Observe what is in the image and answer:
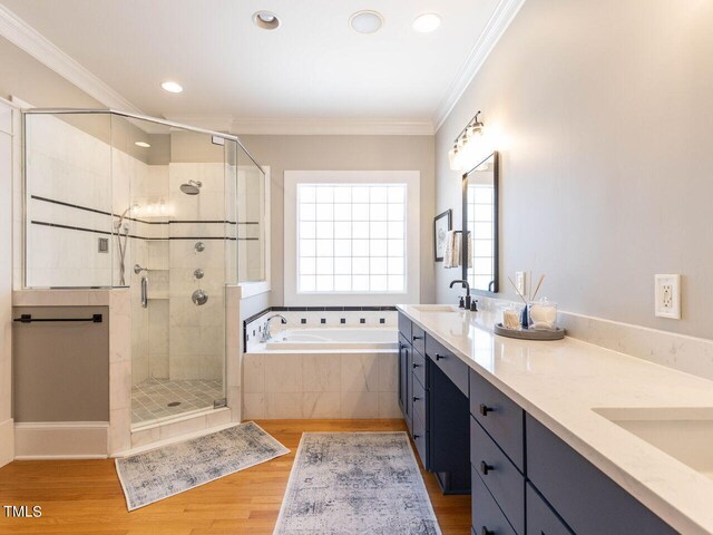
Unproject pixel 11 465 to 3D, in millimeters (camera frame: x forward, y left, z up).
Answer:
(2105, 2038, -1169)

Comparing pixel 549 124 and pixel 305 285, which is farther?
pixel 305 285

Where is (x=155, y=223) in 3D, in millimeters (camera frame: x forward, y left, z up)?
(3021, 1705, 373)

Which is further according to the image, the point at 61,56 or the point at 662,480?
the point at 61,56

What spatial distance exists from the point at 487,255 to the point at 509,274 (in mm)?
297

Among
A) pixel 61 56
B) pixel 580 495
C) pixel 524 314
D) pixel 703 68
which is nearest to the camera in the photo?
pixel 580 495

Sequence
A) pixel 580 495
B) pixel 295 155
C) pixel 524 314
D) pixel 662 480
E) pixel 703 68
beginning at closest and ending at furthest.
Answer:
pixel 662 480, pixel 580 495, pixel 703 68, pixel 524 314, pixel 295 155

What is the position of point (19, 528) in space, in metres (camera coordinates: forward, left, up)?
(1.59, 1.51, -1.17)

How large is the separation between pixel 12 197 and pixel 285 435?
2.26m

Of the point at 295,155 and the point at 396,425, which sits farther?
the point at 295,155

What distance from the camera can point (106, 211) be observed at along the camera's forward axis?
2547mm

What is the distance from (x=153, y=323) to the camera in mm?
2971

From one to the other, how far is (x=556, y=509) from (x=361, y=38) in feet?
8.34

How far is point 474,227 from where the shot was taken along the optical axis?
100.0 inches

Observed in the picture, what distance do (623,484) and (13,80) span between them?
3.34m

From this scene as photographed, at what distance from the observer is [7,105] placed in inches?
82.8

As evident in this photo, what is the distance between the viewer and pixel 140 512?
5.55ft

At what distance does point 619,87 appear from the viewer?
1193 mm

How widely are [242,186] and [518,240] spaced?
7.82 feet

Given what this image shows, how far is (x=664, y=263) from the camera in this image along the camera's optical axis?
1040mm

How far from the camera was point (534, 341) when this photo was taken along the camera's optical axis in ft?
4.61

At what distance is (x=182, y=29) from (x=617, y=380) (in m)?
2.81

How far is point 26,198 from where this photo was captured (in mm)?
2244
